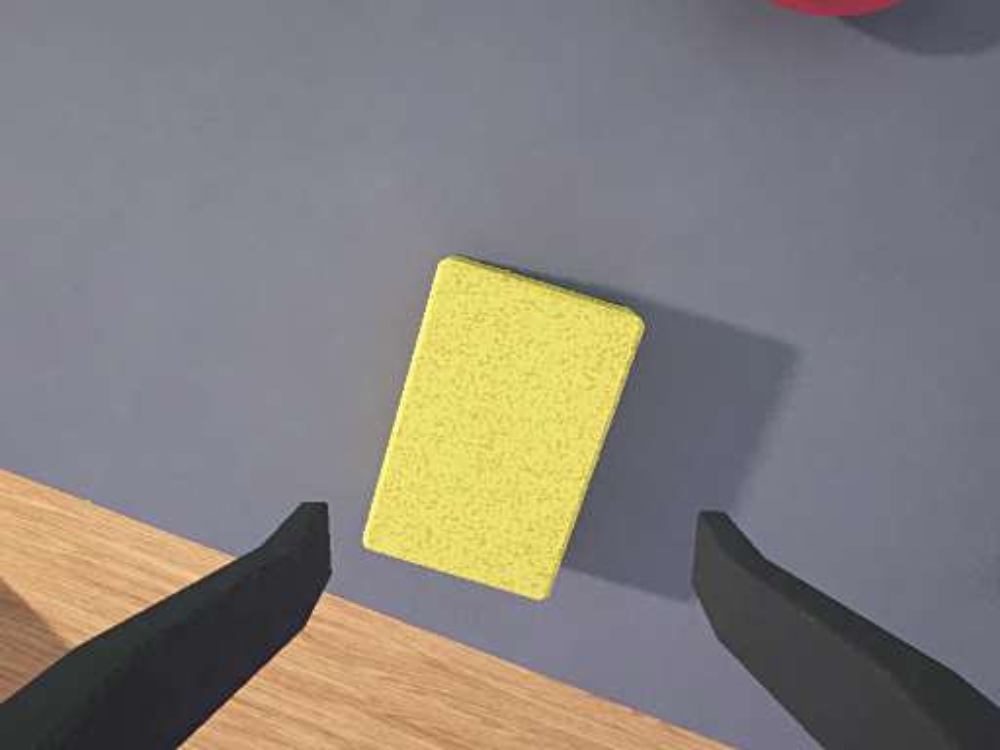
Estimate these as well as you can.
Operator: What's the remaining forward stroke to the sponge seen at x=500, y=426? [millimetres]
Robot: ~80 millimetres.
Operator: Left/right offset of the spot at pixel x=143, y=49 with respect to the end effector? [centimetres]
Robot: 13.6 centimetres to the left.
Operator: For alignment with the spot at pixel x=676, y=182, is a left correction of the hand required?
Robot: No.
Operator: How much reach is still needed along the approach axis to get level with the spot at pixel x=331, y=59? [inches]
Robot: ~4.6 inches.
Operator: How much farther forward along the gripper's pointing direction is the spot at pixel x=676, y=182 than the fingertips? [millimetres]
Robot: ~113 millimetres.
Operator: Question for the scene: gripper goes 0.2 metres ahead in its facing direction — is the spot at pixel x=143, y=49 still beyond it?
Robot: No.
